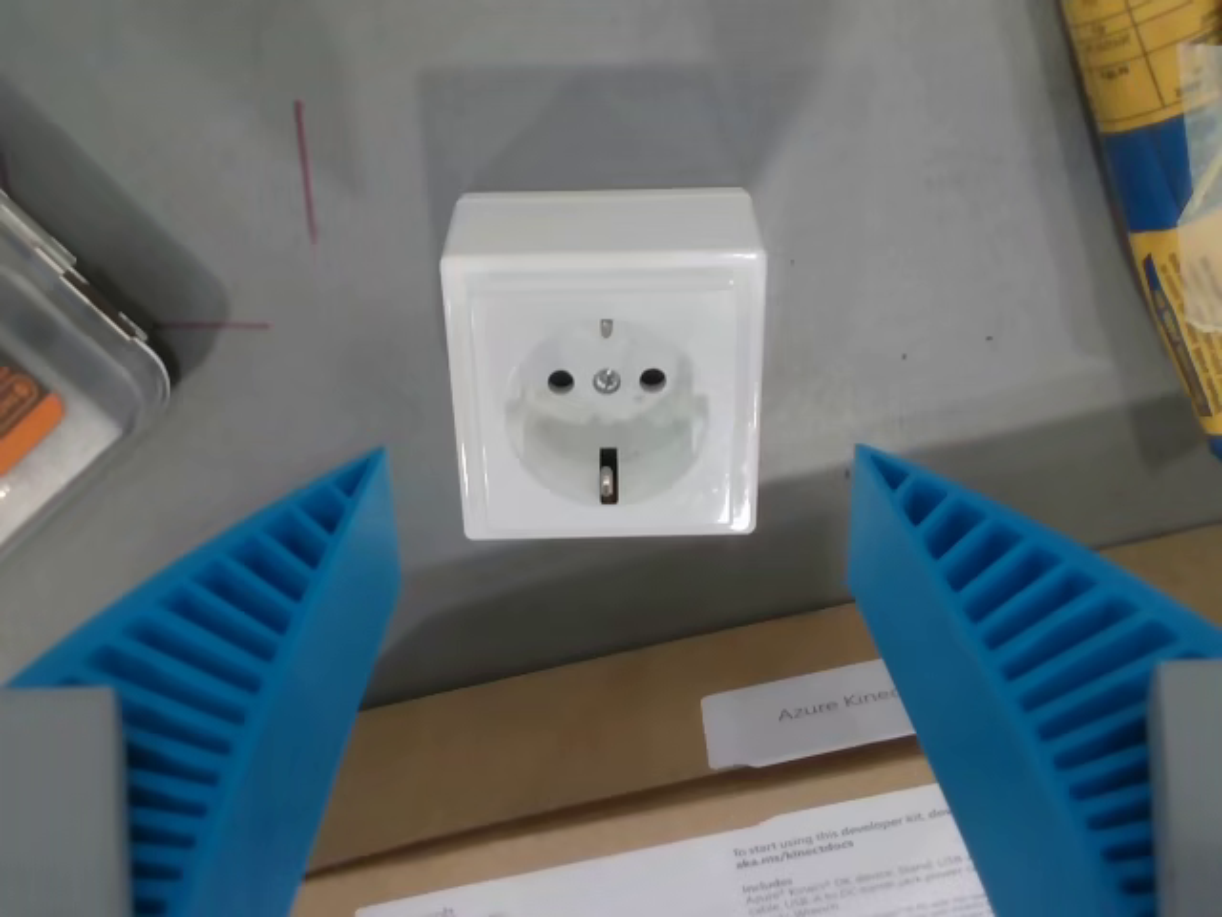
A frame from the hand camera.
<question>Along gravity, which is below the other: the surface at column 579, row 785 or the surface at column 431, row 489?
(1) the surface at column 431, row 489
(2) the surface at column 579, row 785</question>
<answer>1</answer>
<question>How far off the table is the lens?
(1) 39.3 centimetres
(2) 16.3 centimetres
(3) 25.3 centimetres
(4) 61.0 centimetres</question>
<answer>3</answer>
